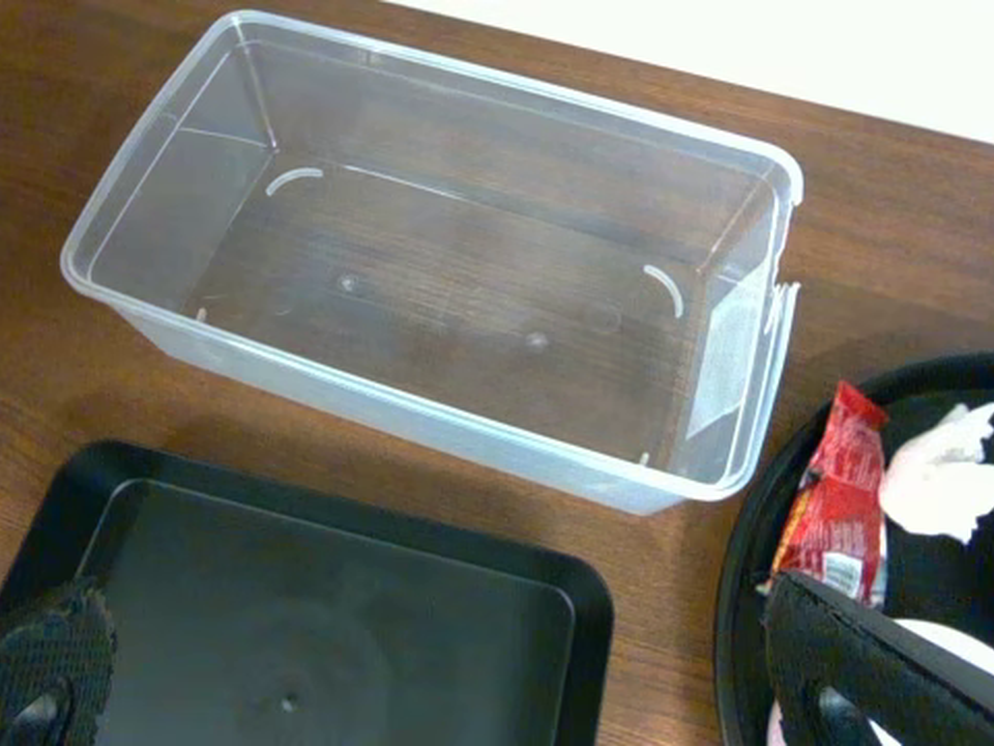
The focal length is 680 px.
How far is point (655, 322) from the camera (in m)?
0.400
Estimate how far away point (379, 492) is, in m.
0.358
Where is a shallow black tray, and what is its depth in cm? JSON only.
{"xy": [332, 620], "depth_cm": 33.0}
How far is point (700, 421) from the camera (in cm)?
33.6
